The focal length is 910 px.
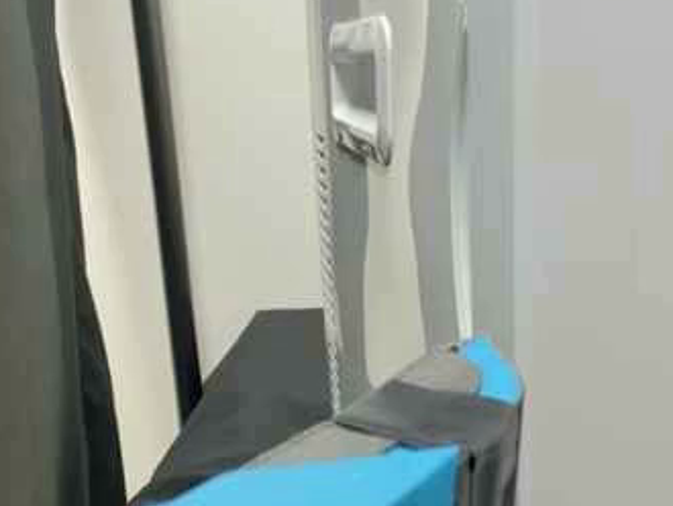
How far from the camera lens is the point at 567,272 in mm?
189

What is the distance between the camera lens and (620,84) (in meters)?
0.182

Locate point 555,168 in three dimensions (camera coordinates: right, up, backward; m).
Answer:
(0.045, 0.017, -0.185)

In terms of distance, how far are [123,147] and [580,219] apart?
0.788 meters

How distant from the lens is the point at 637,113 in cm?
18.4

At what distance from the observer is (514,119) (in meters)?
0.182

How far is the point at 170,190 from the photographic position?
0.945 meters

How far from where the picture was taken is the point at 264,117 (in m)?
0.953

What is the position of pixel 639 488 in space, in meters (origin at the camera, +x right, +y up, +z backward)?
(0.067, -0.053, -0.201)

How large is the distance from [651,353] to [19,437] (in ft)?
2.189

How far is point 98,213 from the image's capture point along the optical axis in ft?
3.018

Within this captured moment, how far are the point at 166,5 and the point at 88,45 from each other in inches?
3.50

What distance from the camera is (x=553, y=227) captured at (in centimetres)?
18.7

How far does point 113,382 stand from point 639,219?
0.811 metres

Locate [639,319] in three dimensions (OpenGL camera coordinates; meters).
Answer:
(0.065, -0.014, -0.193)

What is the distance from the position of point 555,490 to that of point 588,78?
0.293ft

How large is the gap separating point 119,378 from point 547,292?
80.0cm

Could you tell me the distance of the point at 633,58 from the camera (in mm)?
181
